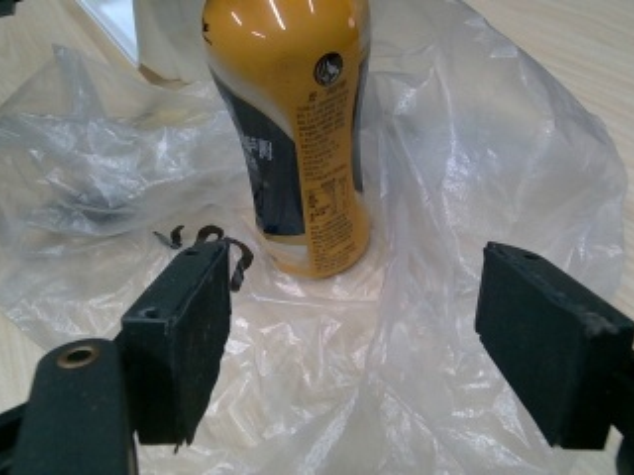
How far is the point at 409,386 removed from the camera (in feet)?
0.550

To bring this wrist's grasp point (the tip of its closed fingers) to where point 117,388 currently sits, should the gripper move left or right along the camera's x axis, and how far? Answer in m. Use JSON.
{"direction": "left", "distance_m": 0.035}

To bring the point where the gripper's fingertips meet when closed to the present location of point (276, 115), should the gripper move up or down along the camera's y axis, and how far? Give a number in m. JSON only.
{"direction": "up", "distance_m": 0.049}

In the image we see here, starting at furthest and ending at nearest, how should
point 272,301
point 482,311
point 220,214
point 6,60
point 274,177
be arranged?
point 6,60 → point 220,214 → point 272,301 → point 274,177 → point 482,311

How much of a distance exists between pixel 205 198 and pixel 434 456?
15.9 centimetres

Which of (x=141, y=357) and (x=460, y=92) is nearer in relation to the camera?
(x=141, y=357)

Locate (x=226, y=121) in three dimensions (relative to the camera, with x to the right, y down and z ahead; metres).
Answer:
(-0.049, -0.063, 0.232)

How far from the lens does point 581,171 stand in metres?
0.189

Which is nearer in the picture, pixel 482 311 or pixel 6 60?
pixel 482 311

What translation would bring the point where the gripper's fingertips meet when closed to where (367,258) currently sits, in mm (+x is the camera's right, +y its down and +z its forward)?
(19, 4, 115)

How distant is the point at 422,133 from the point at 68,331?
19.7cm

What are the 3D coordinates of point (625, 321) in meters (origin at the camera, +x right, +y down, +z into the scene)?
(0.047, 0.013, 0.066)

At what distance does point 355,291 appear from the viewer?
215mm

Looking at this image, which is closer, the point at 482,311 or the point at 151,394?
the point at 151,394

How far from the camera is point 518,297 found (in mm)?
83

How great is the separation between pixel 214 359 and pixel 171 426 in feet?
0.067

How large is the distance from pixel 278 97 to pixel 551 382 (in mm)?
113

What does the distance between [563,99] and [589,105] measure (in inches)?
5.77

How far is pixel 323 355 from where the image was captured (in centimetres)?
19.3

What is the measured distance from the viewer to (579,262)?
19.4 centimetres

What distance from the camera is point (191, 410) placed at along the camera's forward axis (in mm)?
75

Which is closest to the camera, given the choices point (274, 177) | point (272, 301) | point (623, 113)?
point (274, 177)

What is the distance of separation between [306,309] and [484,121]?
4.69 inches

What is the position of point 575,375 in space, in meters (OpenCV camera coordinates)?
(0.041, 0.022, 0.068)

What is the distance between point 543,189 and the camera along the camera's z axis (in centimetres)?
19.0

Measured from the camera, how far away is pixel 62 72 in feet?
0.836

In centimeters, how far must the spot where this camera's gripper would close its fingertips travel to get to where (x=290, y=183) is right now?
7.3
